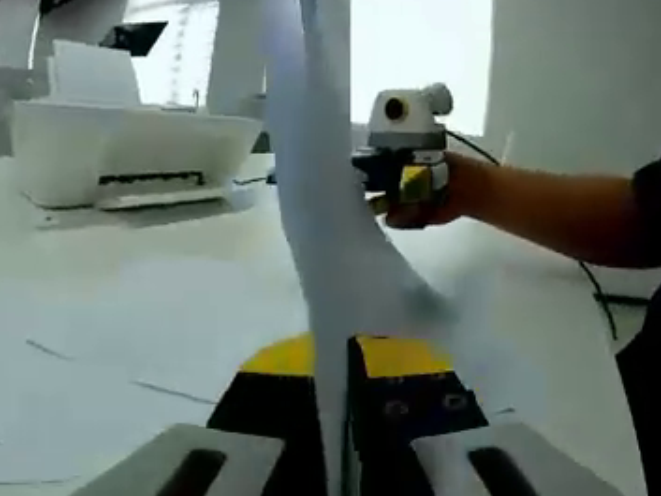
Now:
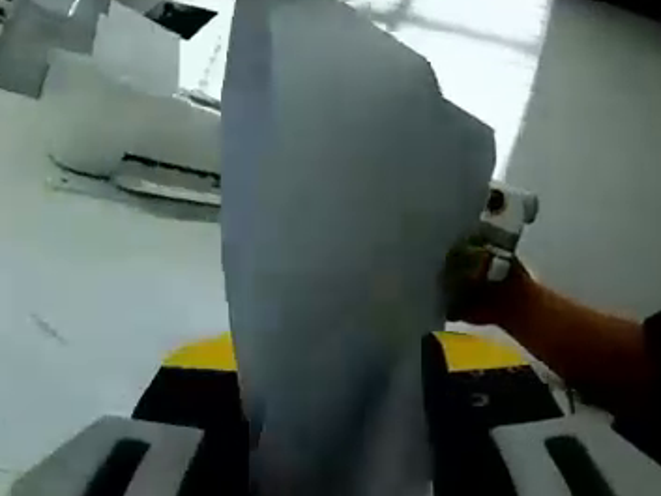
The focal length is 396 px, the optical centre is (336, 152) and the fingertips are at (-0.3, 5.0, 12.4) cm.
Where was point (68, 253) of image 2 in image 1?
[61, 281]
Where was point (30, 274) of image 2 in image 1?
[27, 309]
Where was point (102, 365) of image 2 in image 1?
[106, 373]
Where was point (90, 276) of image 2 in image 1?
[85, 295]
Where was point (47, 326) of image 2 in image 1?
[48, 349]
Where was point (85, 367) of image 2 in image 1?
[90, 378]
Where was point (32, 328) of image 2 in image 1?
[35, 355]
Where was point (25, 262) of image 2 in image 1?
[20, 300]
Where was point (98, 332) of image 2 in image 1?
[98, 343]
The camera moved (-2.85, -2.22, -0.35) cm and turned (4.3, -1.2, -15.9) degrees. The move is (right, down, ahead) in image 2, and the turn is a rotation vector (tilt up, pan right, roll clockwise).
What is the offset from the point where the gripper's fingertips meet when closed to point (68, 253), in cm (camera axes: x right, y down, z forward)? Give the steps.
Match in image 1: (61, 281)
Lens distortion: too large to triangulate
Depth by eye ≈ 26.6 cm
Right of the camera ≈ -22.4 cm
Down from the camera ≈ 8.5 cm
Offset = (right, down, depth) − fingertips = (-22.4, 8.5, 26.6) − (-0.3, 5.0, 12.4) = (-22.1, 3.5, 14.2) cm
Would the fingertips close on that exact spot? no
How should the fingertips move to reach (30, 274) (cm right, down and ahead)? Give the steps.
Match in image 1: (27, 309)
Lens distortion: too large to triangulate
Depth by eye ≈ 20.8 cm
Right of the camera ≈ -21.7 cm
Down from the camera ≈ 8.7 cm
Offset = (right, down, depth) − fingertips = (-21.7, 8.7, 20.8) − (-0.3, 5.0, 12.4) = (-21.4, 3.7, 8.4) cm
Would the fingertips close on that exact spot? no
